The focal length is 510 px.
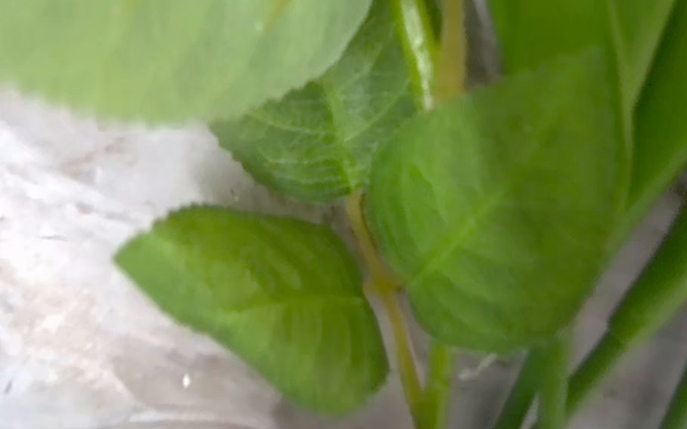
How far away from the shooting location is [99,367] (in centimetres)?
9.8

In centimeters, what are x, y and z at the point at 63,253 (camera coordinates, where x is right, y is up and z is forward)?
(-5.0, -0.6, 9.0)

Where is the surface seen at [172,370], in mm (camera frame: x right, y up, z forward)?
(-34, -28, 101)

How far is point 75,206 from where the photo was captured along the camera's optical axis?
0.289 feet

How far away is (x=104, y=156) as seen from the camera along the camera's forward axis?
0.09 meters

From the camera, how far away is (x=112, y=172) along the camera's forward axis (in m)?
0.09

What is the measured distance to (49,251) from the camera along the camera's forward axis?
0.09 metres

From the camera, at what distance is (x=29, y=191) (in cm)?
8.6

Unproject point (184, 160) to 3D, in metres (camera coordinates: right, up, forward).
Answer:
(-0.028, 0.009, 0.089)

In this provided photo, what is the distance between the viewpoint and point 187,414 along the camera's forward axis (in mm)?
104

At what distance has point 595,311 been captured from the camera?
0.11m

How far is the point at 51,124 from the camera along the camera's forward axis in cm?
8.3
